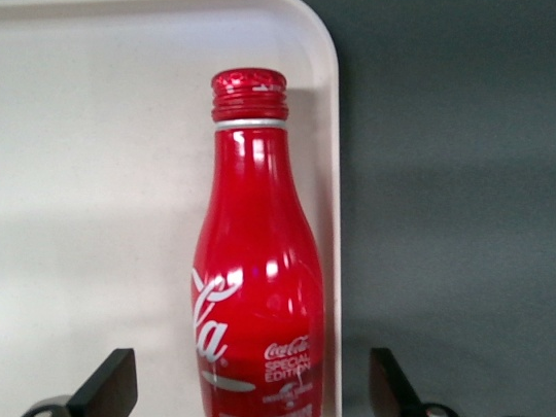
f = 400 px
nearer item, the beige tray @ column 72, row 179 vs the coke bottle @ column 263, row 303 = the coke bottle
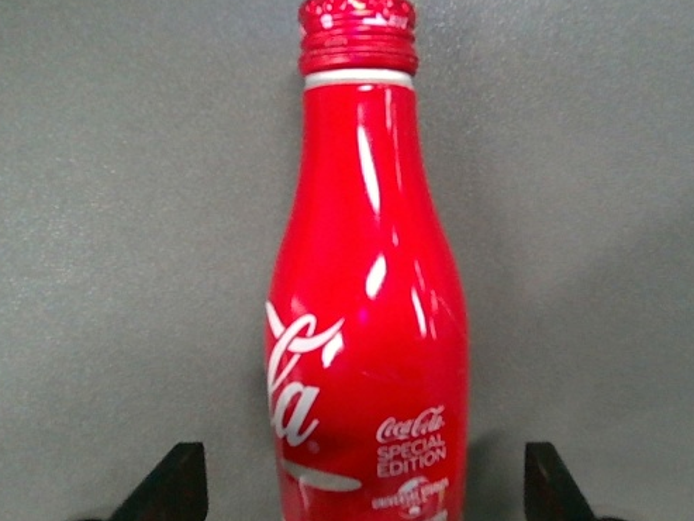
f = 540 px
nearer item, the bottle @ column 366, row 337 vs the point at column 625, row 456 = the bottle @ column 366, row 337
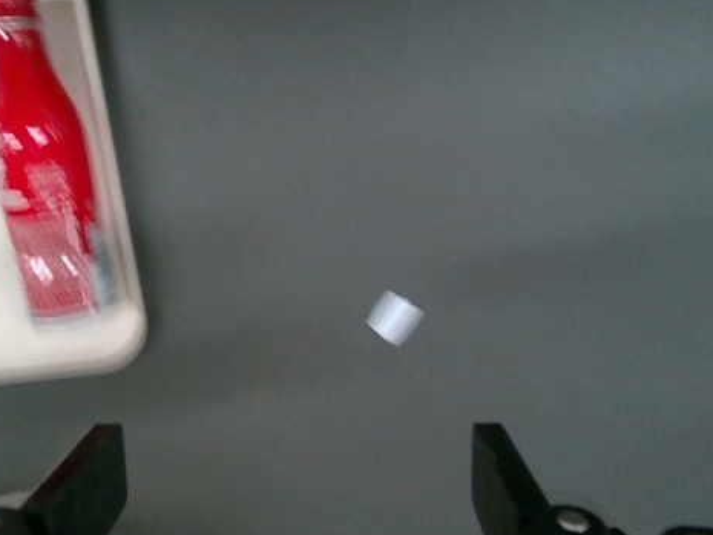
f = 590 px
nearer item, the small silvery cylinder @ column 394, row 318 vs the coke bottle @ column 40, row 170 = the coke bottle
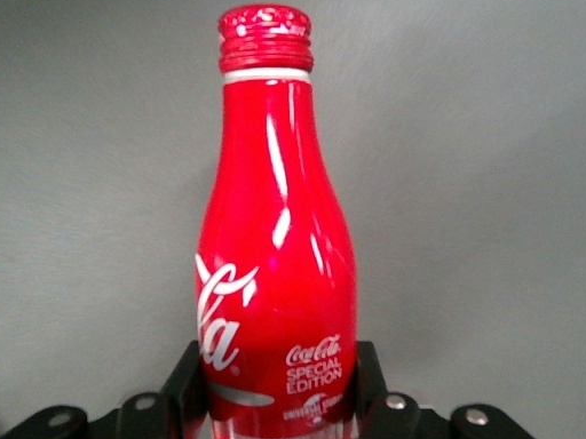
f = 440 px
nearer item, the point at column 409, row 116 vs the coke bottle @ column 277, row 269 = the coke bottle @ column 277, row 269
